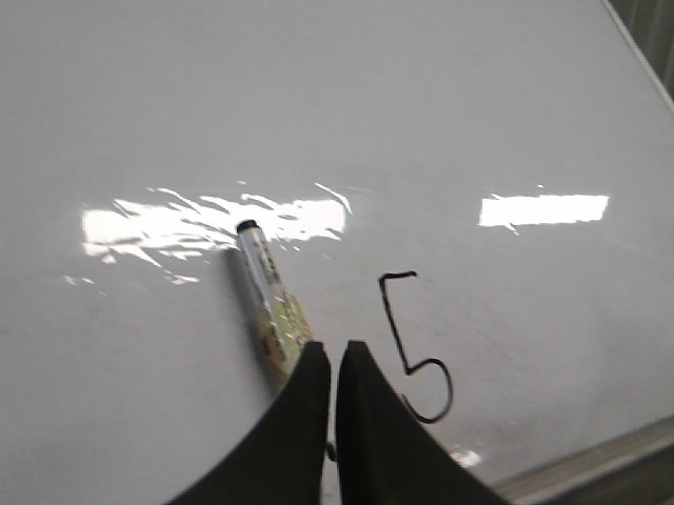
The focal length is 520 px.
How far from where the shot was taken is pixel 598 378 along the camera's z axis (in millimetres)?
384

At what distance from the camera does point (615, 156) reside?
51.6 centimetres

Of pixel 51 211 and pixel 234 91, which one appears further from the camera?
pixel 234 91

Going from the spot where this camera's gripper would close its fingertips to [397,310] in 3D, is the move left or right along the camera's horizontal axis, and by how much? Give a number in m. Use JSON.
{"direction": "right", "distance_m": 0.039}

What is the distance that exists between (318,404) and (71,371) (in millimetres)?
196

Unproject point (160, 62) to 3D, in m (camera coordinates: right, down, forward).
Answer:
(-0.112, -0.107, 0.331)

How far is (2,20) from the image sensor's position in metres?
0.295

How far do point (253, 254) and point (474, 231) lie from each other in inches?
7.32

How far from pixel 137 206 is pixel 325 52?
0.200 meters

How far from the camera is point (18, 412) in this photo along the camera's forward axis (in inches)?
8.79

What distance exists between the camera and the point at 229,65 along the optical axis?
1.164 ft

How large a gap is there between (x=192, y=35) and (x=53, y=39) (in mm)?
85

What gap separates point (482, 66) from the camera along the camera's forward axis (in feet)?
1.584

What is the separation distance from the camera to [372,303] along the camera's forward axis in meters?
0.326

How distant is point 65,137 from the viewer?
28.4 cm

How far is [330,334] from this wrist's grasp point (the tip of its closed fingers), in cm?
18.8

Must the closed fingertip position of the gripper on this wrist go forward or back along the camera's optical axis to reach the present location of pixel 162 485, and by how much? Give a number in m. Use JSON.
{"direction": "forward", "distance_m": 0.118}

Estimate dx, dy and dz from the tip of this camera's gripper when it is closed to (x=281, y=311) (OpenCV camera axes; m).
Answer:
(-0.029, 0.009, 0.152)

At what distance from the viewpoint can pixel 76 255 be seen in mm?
261

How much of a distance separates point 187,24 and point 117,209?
149 mm

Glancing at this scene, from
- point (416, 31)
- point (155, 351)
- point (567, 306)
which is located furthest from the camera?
point (416, 31)

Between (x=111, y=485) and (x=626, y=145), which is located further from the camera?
(x=626, y=145)

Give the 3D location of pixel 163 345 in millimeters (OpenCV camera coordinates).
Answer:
(-86, 57, 259)

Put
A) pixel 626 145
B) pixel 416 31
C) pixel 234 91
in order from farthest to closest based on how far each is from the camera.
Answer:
pixel 626 145, pixel 416 31, pixel 234 91

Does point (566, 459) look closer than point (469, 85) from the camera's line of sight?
Yes

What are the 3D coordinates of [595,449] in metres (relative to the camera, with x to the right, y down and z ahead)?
(0.173, 0.146, 0.351)

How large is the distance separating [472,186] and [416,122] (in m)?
0.068
